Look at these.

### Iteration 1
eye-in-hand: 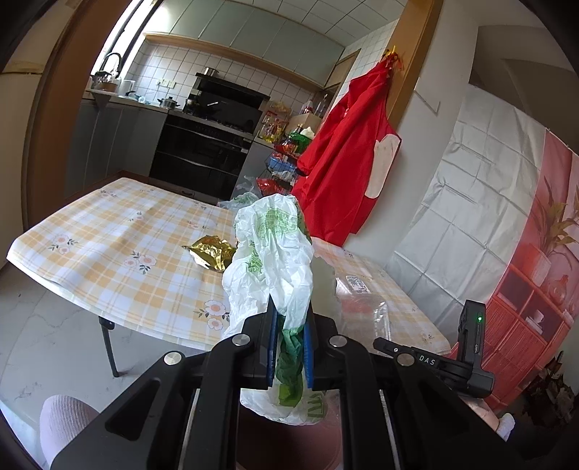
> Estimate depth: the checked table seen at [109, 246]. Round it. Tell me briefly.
Estimated at 0.35 m.
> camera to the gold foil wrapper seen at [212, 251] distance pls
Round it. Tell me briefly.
Around 0.48 m.
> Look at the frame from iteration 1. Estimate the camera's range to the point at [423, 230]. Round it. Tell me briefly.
Roughly 0.96 m from the viewpoint.
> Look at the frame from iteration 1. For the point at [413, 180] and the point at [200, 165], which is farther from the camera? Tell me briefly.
The point at [200, 165] is further away.

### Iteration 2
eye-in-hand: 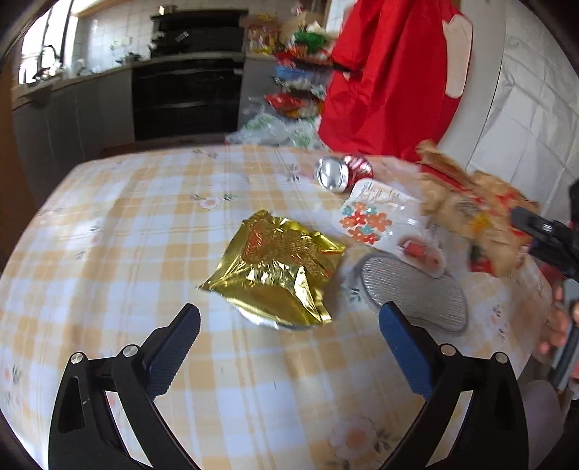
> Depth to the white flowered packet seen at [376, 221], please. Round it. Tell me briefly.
Somewhere near 0.29 m.
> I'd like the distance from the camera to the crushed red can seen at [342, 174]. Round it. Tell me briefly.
The crushed red can seen at [342, 174] sits about 0.32 m away.
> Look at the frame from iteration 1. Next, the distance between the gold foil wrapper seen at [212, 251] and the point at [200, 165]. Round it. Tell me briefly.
Roughly 1.80 m in a straight line.
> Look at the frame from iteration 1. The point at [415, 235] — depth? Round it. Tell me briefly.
Estimated at 0.99 m.

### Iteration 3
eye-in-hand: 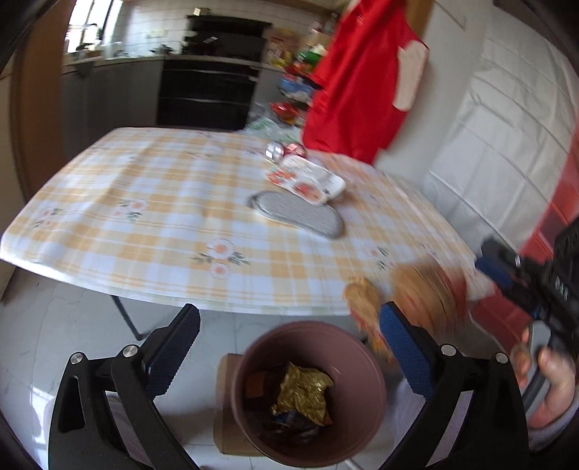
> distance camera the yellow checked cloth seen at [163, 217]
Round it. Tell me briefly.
0.31 m, roughly.
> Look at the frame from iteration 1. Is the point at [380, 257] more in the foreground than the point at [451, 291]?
no
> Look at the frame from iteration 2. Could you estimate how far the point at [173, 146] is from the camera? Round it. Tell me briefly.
About 1.56 m from the camera.

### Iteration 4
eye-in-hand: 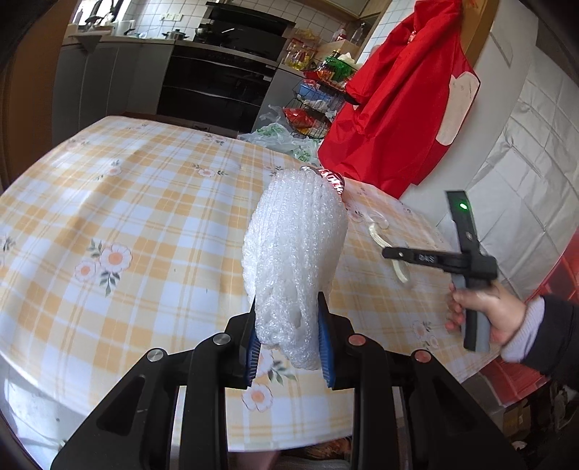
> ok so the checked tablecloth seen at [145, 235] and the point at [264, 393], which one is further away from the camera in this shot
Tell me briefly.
My answer is the checked tablecloth seen at [145, 235].
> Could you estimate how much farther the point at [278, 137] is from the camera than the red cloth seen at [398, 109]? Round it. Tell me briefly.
Around 0.67 m deeper.
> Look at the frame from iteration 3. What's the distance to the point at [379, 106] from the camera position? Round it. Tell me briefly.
The point at [379, 106] sits about 0.61 m away.
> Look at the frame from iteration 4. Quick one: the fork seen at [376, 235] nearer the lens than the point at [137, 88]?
yes
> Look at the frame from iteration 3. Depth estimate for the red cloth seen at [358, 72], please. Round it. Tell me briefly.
Estimated at 0.54 m.
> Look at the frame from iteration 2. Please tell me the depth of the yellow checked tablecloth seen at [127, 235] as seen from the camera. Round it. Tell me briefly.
0.22 m, roughly.
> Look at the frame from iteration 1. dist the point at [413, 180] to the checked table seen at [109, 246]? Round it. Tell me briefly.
Roughly 1.15 m in a straight line.
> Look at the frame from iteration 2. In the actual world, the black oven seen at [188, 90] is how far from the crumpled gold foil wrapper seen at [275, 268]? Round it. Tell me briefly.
1.78 m or so.
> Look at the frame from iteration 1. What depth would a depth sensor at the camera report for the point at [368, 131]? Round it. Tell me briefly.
0.78 m or so.
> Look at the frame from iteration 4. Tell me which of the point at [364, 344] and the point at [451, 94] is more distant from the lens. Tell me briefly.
The point at [451, 94], it's more distant.
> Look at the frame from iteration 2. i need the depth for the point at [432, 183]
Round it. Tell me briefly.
Roughly 0.16 m.
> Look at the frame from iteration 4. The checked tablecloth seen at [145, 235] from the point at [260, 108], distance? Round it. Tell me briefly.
Close to 1.81 m.
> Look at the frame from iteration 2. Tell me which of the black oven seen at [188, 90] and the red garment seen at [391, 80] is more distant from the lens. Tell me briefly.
The black oven sits farther back.
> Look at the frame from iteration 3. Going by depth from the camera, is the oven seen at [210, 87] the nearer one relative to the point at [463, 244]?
no
